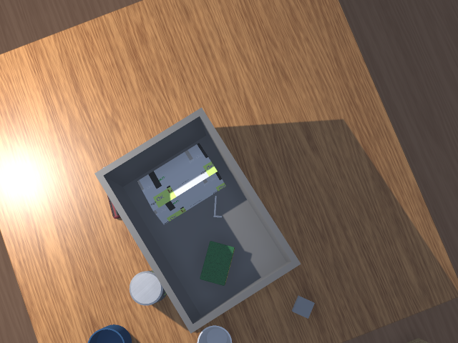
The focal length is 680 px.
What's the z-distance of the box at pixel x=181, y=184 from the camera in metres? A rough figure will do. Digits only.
1.5
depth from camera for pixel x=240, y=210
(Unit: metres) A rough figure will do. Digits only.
1.6
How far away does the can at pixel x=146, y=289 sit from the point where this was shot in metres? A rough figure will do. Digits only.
1.5
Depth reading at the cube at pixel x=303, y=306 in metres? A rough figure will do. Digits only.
1.5
